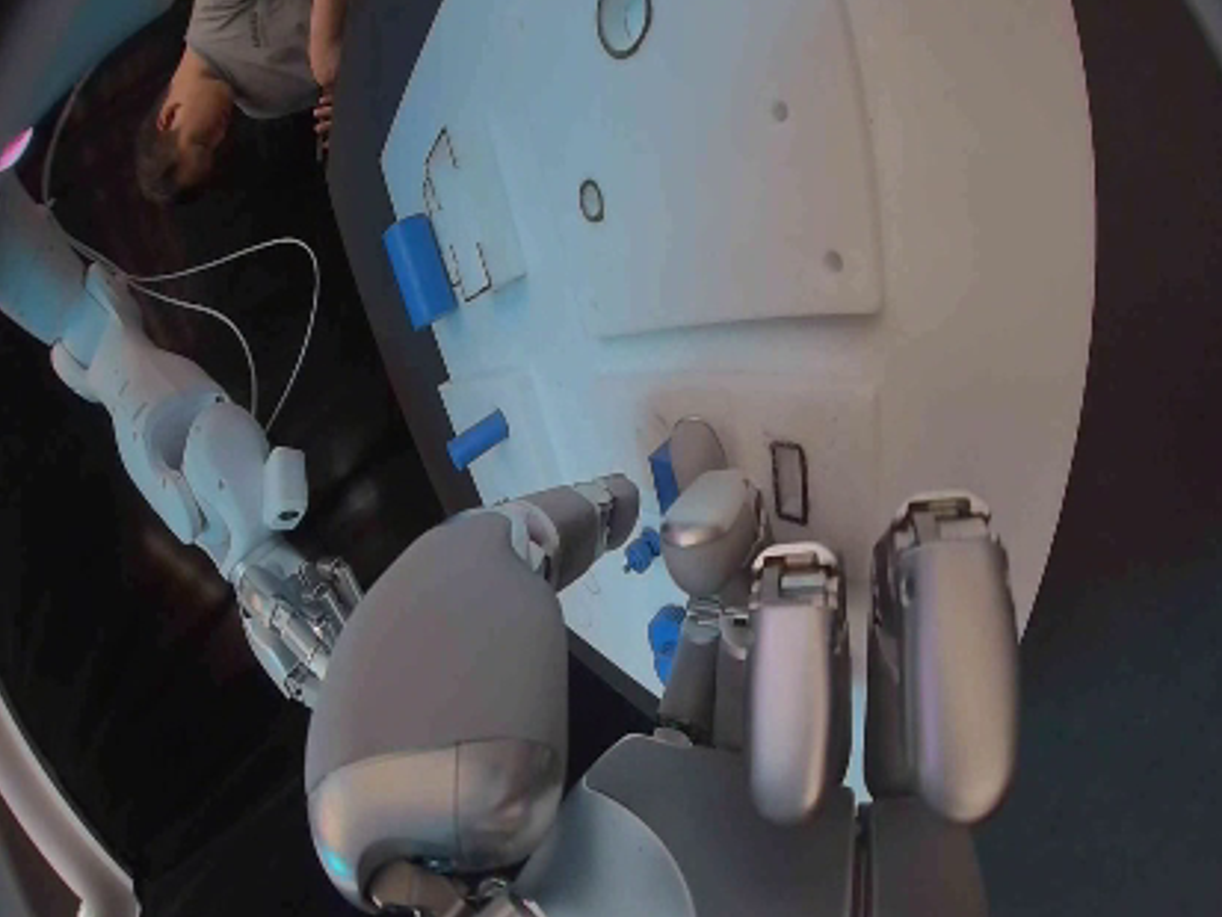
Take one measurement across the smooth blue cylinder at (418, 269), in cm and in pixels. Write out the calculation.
Physical span ~ 5.7 cm
Edges: (401, 220), (435, 317)
Apparent span = sqrt((435 - 401)**2 + (317 - 220)**2) = 103 px
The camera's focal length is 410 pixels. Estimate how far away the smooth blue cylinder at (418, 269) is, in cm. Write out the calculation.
Depth = focal length * physical span / apparent span = 410 * 5.7 / 103 = 22.7 cm
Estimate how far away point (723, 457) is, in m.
0.132
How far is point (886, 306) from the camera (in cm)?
8.2
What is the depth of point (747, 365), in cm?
11.9
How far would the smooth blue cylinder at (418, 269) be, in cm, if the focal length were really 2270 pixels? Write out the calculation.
Depth = focal length * physical span / apparent span = 2270 * 5.7 / 103 = 125.6 cm
